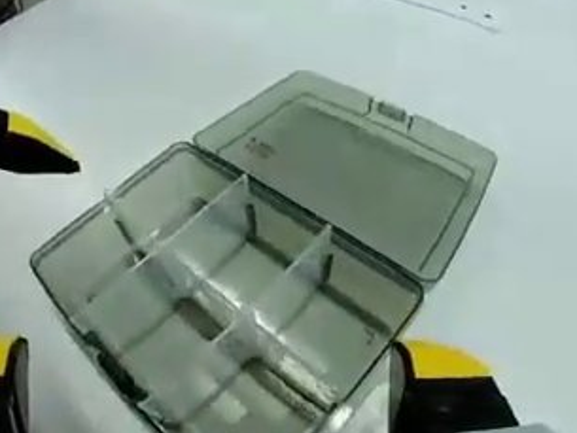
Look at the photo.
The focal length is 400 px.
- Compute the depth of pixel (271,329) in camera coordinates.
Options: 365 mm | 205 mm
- 205 mm
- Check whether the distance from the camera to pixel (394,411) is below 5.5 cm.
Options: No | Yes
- No
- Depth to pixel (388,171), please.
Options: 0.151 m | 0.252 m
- 0.252 m
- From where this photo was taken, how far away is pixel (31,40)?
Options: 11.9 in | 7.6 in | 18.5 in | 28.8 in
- 18.5 in
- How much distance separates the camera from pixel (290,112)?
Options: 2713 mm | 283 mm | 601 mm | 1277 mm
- 283 mm
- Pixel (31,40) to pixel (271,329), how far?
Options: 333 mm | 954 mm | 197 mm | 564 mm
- 564 mm
